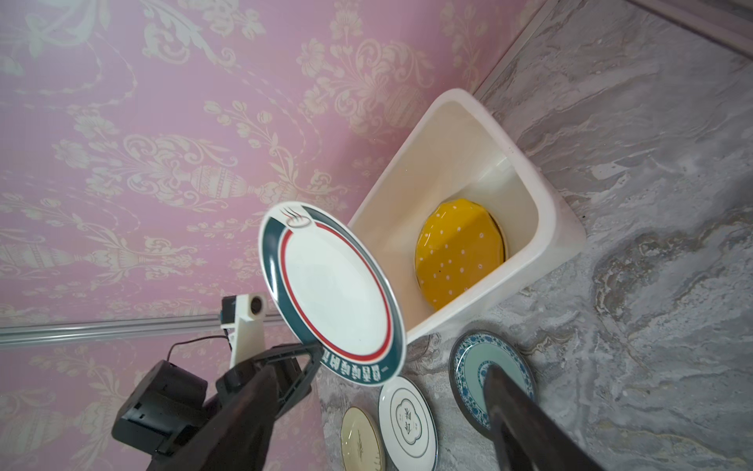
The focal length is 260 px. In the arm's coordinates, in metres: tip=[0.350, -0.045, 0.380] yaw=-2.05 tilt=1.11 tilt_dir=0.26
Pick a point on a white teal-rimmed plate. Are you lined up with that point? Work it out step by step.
White teal-rimmed plate: pixel (333, 296)
Where the gripper would land if it went straight down: (628, 325)
Gap right in the image ≈ -0.160 m
Gap up in the image ≈ 0.032 m
Image right, in the arm's axes = (cos(yaw), sin(yaw)) = (cos(-2.05), sin(-2.05)) = (-0.461, -0.887)
Image up, in the arm's axes = (-sin(yaw), cos(yaw)) = (0.887, -0.461)
Move = gap right × image right + gap up × image up = -0.160 × (-0.461, -0.887) + 0.032 × (0.887, -0.461) = (0.102, 0.127) m
Target = tip + move = (0.350, -0.045) + (0.102, 0.127) = (0.452, 0.082) m
Distance to move = √(0.102² + 0.127²) = 0.163 m
Lined up (within 0.02 m)? 0.163 ≥ 0.02, so no
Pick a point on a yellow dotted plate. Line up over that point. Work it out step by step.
Yellow dotted plate: pixel (461, 251)
Where the gripper would land if it went straight down: (628, 325)
Gap right in the image ≈ -0.194 m
Gap up in the image ≈ 0.110 m
Image right, in the arm's axes = (cos(yaw), sin(yaw)) = (cos(-2.05), sin(-2.05)) = (-0.461, -0.887)
Image up, in the arm's axes = (-sin(yaw), cos(yaw)) = (0.887, -0.461)
Move = gap right × image right + gap up × image up = -0.194 × (-0.461, -0.887) + 0.110 × (0.887, -0.461) = (0.187, 0.121) m
Target = tip + move = (0.350, -0.045) + (0.187, 0.121) = (0.537, 0.076) m
Distance to move = √(0.187² + 0.121²) = 0.223 m
Lined up already (within 0.02 m)? 0.223 ≥ 0.02, so no
